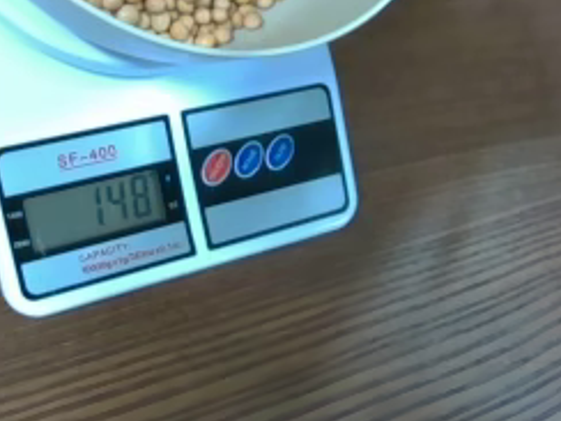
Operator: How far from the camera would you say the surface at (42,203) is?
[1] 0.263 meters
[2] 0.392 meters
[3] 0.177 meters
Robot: [1] 0.263 meters
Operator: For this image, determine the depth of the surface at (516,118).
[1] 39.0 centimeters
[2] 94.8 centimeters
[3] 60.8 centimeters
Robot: [1] 39.0 centimeters
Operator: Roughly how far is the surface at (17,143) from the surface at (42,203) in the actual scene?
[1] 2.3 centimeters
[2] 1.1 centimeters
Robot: [1] 2.3 centimeters
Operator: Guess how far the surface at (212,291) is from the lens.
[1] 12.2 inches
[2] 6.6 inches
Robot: [1] 12.2 inches
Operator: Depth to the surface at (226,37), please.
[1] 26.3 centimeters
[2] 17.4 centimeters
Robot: [1] 26.3 centimeters
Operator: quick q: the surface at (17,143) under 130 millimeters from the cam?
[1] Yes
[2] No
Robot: [2] No
